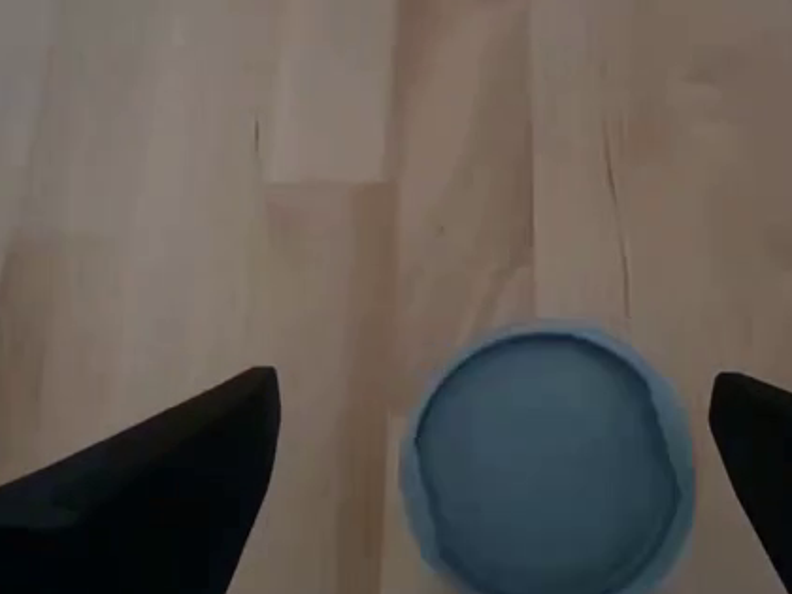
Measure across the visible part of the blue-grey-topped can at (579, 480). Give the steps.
Actual size ≈ 6.5 cm
Edge pixels: (402, 480), (693, 480)
Size in pixels = 693 - 402 = 291 px
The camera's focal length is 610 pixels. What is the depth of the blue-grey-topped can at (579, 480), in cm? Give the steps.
Distance = focal length · actual size / size in pixels = 610 · 6.5 / 291 = 13.6 cm
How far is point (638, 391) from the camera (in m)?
0.143
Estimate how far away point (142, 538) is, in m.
0.065
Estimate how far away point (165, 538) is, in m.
0.069
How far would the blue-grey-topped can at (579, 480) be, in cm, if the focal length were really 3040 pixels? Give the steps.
Distance = focal length · actual size / size in pixels = 3040 · 6.5 / 291 = 67.9 cm
